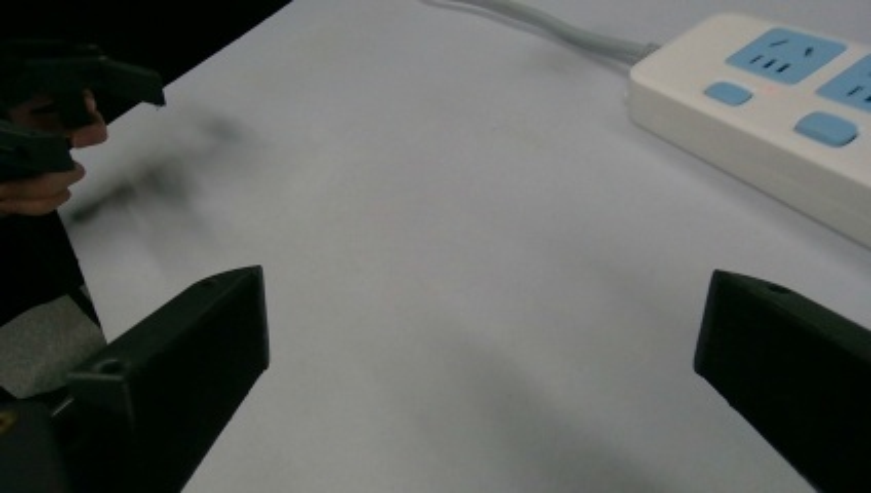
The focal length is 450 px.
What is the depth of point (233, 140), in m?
0.383
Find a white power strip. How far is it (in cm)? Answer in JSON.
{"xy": [750, 91], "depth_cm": 19.6}
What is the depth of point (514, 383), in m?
0.182
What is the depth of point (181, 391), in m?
0.066
